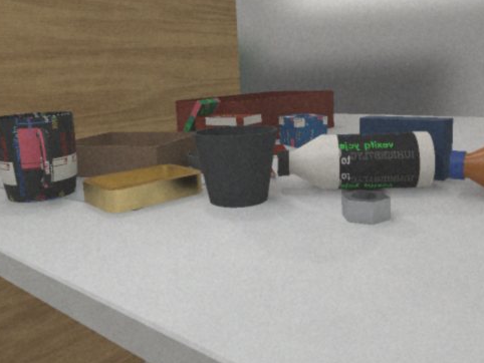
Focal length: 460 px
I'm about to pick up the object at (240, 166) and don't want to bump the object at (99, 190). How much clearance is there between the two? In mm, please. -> 15
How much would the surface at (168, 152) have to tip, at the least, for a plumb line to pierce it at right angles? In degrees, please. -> 90
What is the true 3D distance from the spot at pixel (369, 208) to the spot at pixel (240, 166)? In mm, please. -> 130
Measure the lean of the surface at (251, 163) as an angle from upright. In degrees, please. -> 10
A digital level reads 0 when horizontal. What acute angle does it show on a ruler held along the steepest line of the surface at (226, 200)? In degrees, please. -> 80
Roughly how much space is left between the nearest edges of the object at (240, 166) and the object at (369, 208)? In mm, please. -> 84
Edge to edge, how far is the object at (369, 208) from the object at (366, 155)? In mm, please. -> 55
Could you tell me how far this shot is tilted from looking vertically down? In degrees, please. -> 77
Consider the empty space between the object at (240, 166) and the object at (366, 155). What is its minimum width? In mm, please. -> 12
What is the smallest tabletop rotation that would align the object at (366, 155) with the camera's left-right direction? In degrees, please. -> 6
